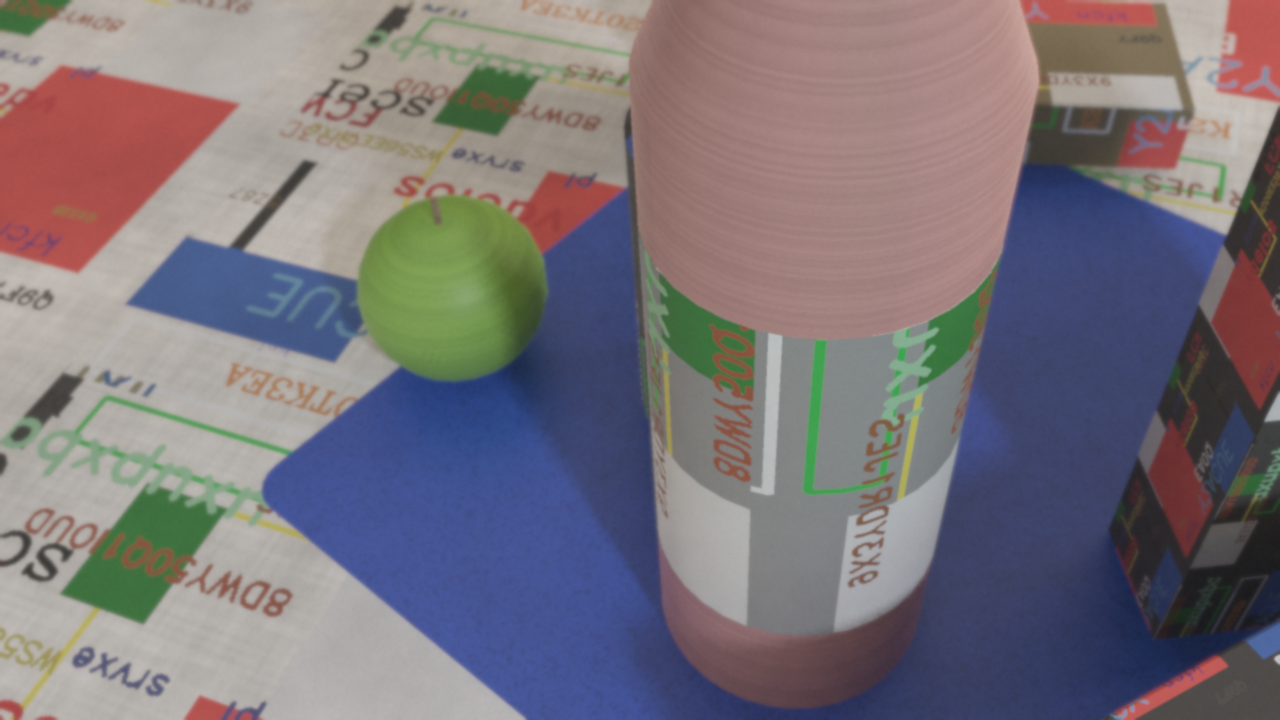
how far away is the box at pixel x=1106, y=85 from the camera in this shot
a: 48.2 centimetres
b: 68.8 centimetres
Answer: a
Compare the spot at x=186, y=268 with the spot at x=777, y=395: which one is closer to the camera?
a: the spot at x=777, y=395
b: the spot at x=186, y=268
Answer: a
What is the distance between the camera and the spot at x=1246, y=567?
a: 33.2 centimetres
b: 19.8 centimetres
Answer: a
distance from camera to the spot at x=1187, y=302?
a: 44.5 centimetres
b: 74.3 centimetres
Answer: a
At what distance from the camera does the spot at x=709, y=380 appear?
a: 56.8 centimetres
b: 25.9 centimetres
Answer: b
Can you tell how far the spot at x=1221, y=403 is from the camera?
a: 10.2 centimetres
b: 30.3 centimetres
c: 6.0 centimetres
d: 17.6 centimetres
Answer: b
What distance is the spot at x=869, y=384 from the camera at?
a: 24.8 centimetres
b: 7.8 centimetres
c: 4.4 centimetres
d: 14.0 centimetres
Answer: a
